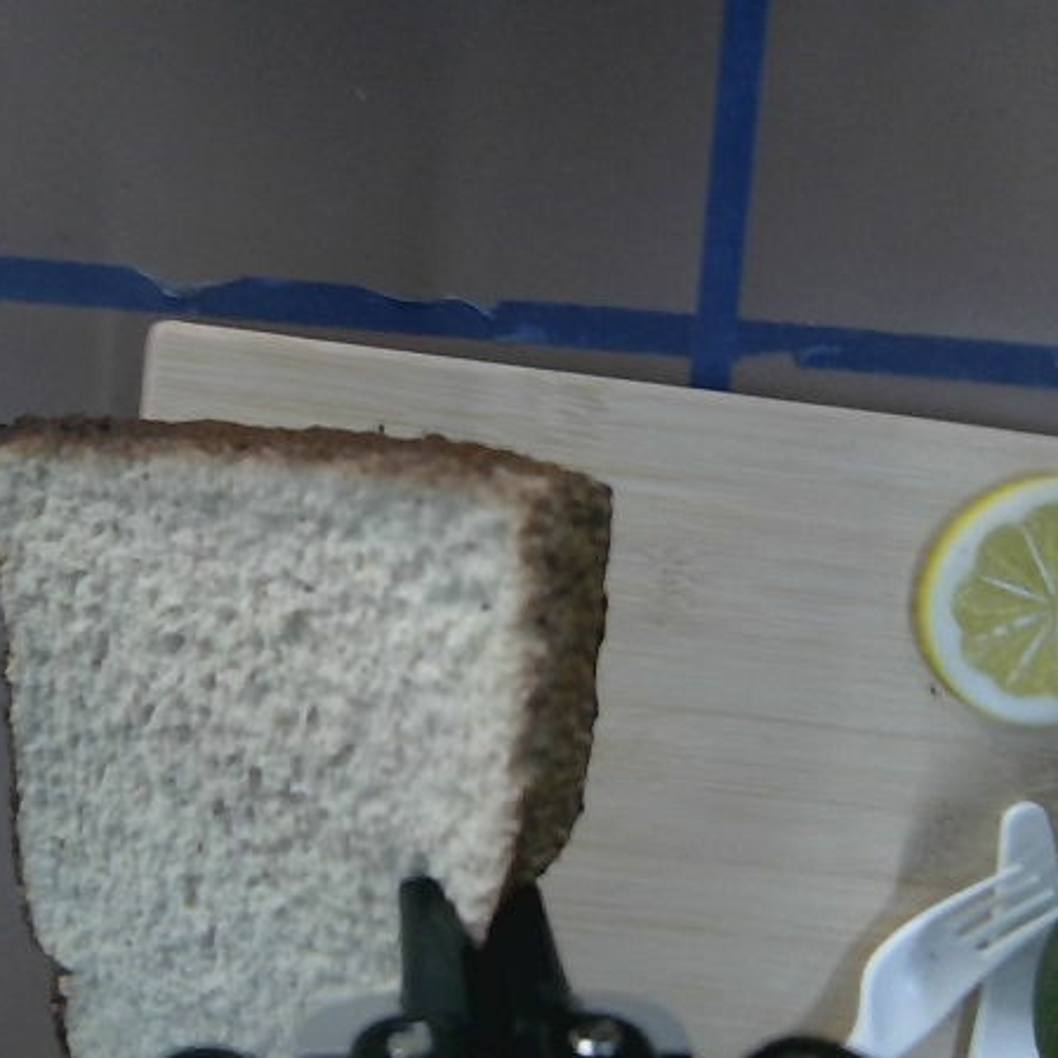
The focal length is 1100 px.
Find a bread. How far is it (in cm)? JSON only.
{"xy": [302, 651], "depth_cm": 15.9}
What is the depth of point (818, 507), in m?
0.277
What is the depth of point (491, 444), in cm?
28.1
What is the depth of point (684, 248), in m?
0.279
